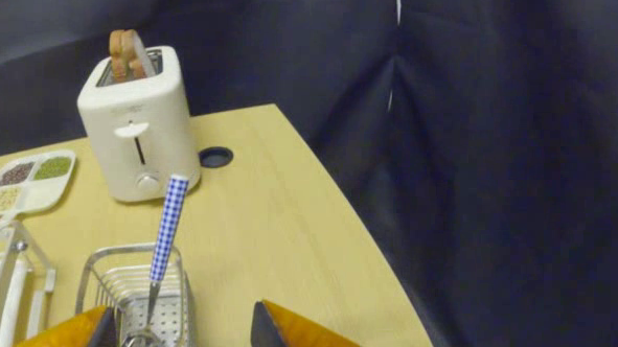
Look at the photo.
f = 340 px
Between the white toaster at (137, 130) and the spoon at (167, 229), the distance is 16.2 centimeters.
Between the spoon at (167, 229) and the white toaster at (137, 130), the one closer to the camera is the spoon.
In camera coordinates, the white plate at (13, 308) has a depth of 20.7 centimeters.
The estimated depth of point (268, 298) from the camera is 28.6 centimeters.
